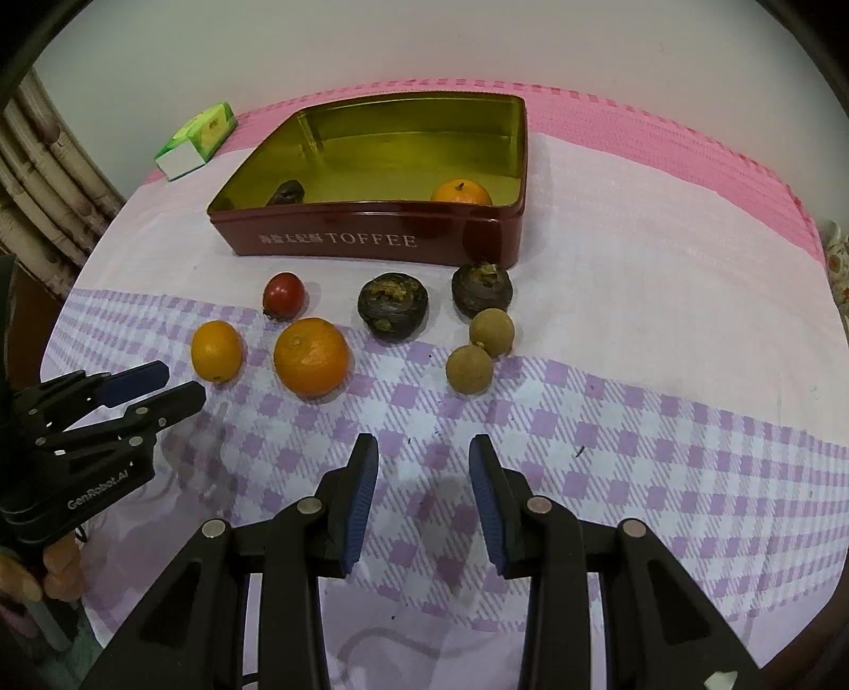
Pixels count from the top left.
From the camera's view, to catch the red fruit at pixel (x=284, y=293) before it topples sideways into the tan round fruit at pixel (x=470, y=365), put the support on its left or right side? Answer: Right.
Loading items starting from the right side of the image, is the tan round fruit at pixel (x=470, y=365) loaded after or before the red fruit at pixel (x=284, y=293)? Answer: Before.
